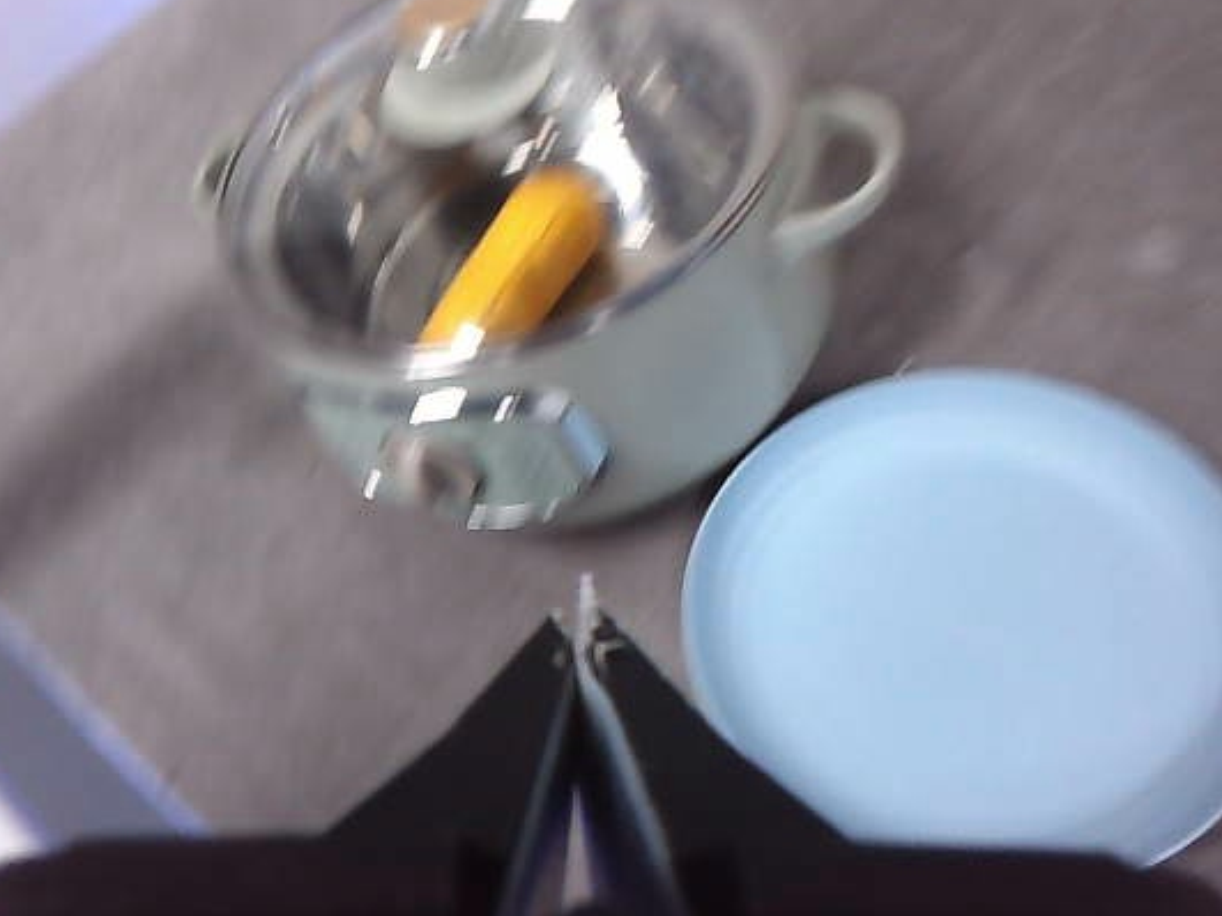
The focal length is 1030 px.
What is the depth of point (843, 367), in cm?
46.9
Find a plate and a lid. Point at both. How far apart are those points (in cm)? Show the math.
Plate: pixel (988, 615), depth ≈ 38.4 cm
Lid: pixel (599, 60), depth ≈ 47.6 cm
Difference in the image plane ≈ 27.7 cm
Depth difference = 47.6 - 38.4 = 9.2 cm
Distance = √(difference in the image plane² + depth difference²) = √(27.7² + 9.2²) = 29.2 cm
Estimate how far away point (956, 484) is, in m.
0.415
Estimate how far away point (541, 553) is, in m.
0.454
